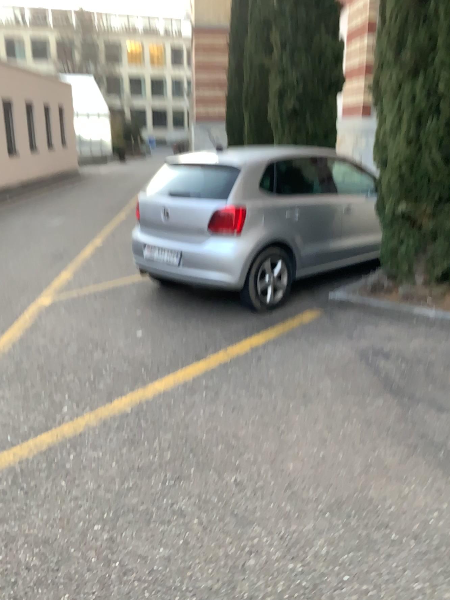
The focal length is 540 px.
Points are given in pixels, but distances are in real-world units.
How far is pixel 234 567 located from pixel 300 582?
0.25 metres

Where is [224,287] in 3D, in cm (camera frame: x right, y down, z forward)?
(0, -10, 461)

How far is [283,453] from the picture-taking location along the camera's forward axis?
8.97ft

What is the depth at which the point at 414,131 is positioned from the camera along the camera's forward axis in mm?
4460

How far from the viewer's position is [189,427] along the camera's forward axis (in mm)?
2982

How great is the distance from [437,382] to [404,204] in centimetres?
196

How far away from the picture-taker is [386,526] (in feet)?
7.34

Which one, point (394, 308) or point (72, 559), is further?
point (394, 308)

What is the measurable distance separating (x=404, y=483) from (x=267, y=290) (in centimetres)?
244

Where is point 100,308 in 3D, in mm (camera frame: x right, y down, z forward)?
(-1070, 72, 4663)

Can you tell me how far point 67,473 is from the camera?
2606 millimetres

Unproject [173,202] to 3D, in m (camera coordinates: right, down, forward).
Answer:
(-0.46, -0.88, 4.81)

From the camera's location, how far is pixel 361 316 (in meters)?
4.42

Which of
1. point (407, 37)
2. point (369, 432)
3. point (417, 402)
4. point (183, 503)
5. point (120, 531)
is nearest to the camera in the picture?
point (120, 531)

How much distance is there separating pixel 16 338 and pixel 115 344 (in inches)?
34.3

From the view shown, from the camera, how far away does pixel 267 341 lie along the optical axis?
396 cm

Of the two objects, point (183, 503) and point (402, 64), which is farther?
point (402, 64)

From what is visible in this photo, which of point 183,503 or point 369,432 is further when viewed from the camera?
point 369,432

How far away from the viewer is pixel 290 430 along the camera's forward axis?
2.93 metres

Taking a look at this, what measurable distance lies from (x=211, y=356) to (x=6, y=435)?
1364mm

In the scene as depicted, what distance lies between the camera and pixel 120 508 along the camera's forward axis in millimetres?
2365

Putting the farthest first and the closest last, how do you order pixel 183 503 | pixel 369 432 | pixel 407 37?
1. pixel 407 37
2. pixel 369 432
3. pixel 183 503

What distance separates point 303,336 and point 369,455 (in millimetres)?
1461
